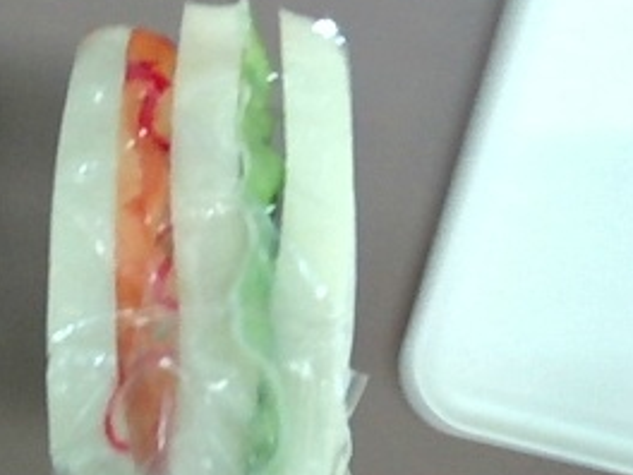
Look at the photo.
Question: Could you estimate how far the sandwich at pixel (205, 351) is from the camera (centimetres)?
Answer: 11 cm

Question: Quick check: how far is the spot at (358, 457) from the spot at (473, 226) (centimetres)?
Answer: 11 cm

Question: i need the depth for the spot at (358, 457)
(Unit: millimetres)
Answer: 407 mm

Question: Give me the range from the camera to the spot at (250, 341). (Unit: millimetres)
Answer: 114 mm

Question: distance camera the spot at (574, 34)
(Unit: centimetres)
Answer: 37 cm

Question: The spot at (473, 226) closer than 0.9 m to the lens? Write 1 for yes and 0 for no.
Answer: 1

